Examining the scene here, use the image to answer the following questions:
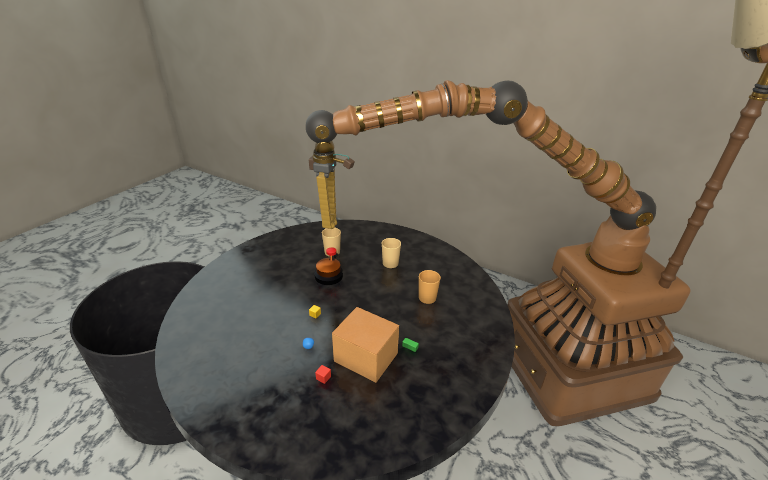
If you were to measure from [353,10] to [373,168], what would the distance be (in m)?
0.949

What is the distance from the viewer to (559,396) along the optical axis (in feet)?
5.738

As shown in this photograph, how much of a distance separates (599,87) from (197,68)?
9.351ft

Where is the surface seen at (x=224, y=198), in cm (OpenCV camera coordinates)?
(-131.4, -34.2, 351.2)

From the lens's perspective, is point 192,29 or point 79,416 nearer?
point 79,416

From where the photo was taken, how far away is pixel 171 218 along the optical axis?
3.237 meters

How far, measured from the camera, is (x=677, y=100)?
185.6 cm

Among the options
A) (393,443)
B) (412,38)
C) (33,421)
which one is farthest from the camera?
(412,38)

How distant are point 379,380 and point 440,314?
32.2 cm

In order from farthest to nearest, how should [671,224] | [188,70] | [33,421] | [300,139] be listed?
[188,70] > [300,139] > [671,224] > [33,421]

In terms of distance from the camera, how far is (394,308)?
1.388 m

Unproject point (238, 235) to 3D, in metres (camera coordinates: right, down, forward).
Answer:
(-1.046, -0.032, 3.064)

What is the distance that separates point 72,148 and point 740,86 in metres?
4.003

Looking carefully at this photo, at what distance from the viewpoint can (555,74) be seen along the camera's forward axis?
2051mm

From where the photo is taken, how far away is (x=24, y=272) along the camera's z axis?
8.763 ft

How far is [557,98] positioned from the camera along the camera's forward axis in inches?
82.56

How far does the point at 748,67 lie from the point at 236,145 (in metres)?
3.218

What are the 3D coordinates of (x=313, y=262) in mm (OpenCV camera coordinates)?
(-262, 84, 1583)

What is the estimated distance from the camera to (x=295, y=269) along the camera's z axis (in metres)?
1.546

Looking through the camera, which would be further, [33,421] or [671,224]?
[671,224]

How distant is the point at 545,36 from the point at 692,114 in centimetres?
72.7

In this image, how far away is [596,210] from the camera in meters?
2.260

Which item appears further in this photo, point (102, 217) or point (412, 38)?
point (102, 217)
